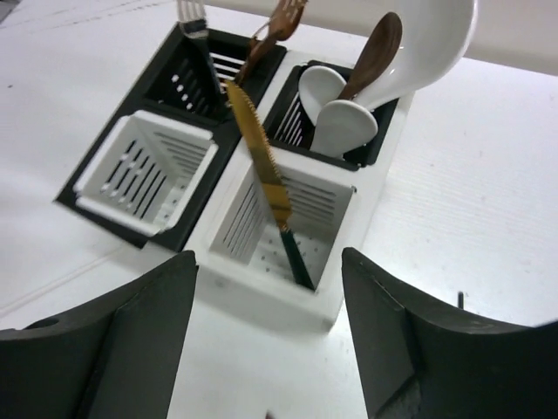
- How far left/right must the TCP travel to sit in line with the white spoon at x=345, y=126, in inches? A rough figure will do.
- right: 2 inches
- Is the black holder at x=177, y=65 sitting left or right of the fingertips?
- left
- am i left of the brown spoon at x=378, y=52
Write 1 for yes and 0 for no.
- 1
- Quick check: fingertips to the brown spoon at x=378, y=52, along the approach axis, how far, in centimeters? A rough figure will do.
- 15 centimeters
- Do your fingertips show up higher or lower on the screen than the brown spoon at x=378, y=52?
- lower
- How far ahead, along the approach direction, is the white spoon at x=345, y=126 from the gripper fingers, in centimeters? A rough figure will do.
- 13 centimeters
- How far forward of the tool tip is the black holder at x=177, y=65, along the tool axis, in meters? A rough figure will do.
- 0.21 meters
